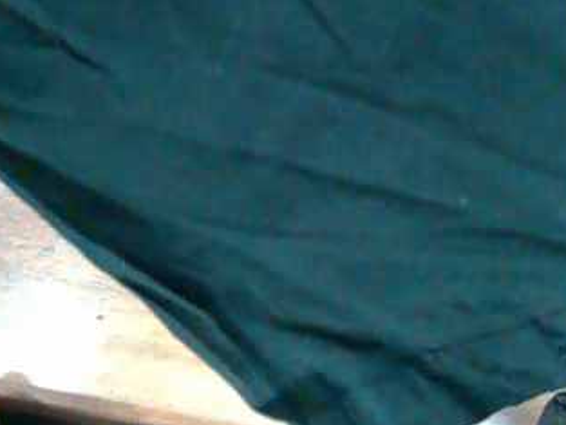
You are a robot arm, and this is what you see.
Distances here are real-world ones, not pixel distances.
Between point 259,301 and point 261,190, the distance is 5.5 centimetres.
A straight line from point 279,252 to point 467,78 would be 10.5 centimetres long.
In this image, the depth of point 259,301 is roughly 26.9 centimetres.
